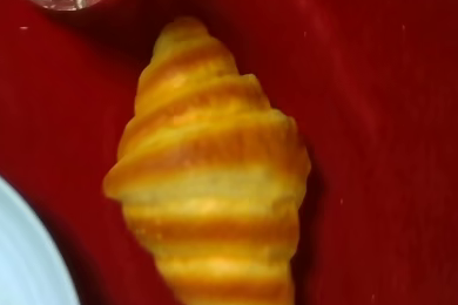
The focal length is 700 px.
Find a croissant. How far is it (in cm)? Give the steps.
Pixel: (210, 203)
Edge pixels: (145, 248), (305, 150)
Span in pixels = sqrt((305 - 145)^2 + (248 - 150)^2) = 188 px
Actual span ≈ 7.8 cm
Distance = focal length * actual span / span in pixels = 700 * 7.8 / 188 = 29.0 cm
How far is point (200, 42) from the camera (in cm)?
30.7
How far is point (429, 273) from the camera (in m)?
0.309
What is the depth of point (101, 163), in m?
0.322
